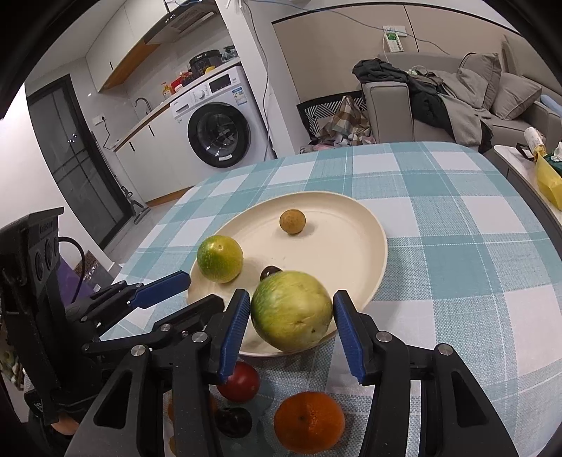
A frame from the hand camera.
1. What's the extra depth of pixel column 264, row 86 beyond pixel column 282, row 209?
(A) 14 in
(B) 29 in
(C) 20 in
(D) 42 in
(B)
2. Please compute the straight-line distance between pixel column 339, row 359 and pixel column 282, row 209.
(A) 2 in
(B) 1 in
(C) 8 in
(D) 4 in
(C)
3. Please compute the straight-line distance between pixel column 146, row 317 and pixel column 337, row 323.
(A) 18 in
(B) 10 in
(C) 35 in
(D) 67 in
(B)
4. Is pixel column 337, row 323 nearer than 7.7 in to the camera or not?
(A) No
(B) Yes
(B)
